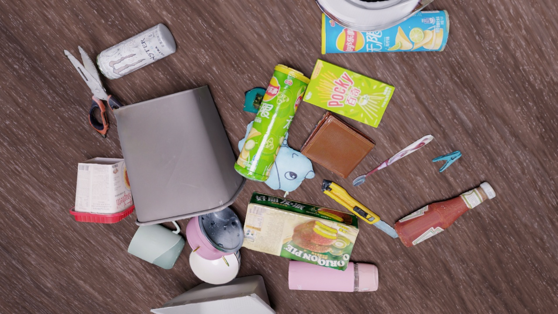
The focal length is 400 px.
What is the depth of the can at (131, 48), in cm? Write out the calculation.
Edge pixels: (100, 70), (173, 35)
True size across the view ≈ 15.6 cm
Apparent size = √((173 − 100)² + (70 − 35)²) = 81 px
Depth = focal length × true size ÷ apparent size = 400 × 15.6 ÷ 81 = 77.0 cm
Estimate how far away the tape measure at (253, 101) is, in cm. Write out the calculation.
Edge pixels: (257, 87), (250, 112)
True size across the view ≈ 5.3 cm
Apparent size = √((257 − 250)² + (112 − 87)²) = 26 px
Depth = focal length × true size ÷ apparent size = 400 × 5.3 ÷ 26 = 81.5 cm
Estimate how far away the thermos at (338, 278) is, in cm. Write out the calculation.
Edge pixels: (288, 276), (378, 278)
True size across the view ≈ 20.7 cm
Apparent size = √((378 − 288)² + (278 − 276)²) = 90 px
Depth = focal length × true size ÷ apparent size = 400 × 20.7 ÷ 90 = 92.0 cm
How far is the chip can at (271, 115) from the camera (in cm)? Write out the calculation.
Edge pixels: (294, 69), (247, 178)
True size across the view ≈ 22.6 cm
Apparent size = √((294 − 247)² + (178 − 69)²) = 119 px
Depth = focal length × true size ÷ apparent size = 400 × 22.6 ÷ 119 = 76.0 cm
